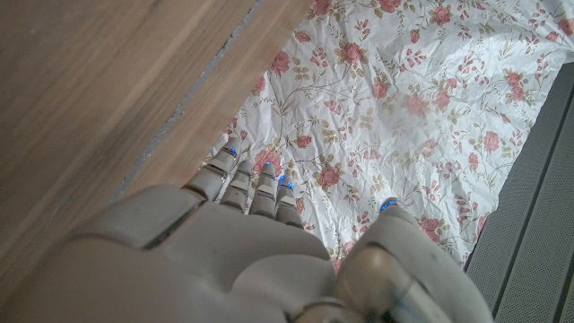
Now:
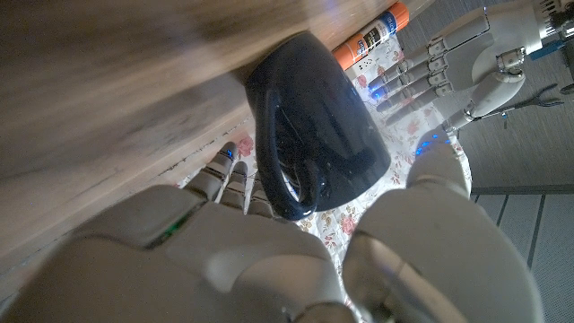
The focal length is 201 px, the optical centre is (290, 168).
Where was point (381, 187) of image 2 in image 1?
[447, 49]
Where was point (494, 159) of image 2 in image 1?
out of view
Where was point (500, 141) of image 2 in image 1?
out of view
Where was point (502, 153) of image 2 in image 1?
out of view
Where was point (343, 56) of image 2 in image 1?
out of view
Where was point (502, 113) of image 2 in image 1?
out of view
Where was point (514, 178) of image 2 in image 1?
out of view
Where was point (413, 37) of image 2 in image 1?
out of view
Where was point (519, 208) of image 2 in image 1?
out of view
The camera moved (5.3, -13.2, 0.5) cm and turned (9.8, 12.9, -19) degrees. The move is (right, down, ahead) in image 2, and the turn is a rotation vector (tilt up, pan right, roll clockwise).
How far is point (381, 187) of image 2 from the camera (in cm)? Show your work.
In image 1: (447, 49)
Lens distortion: small, but non-square pixels can throw off triangulation
Estimated depth ≈ 73.4 cm
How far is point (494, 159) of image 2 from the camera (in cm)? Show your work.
In image 1: out of view, so can't triangulate
Estimated depth ≈ 167.4 cm
